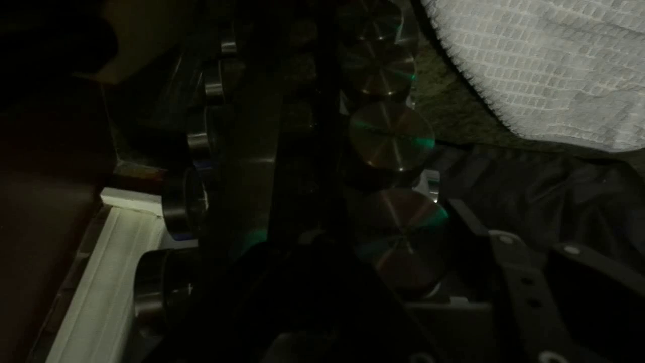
At what distance from the camera does pixel (487, 62) appear? about 40 centimeters
Are the camera and pixel (358, 85) separated by more than 7.2 centimeters? Write 1 for yes and 0 for no. 1
Which is the closer of the two, pixel (373, 223) or pixel (474, 183)? pixel (373, 223)
What's the camera depth reading for pixel (159, 176)? about 55 centimeters
For this image, determine the depth of pixel (45, 347). about 40 centimeters
Looking at this photo, what's the depth of pixel (12, 343)? about 37 centimeters
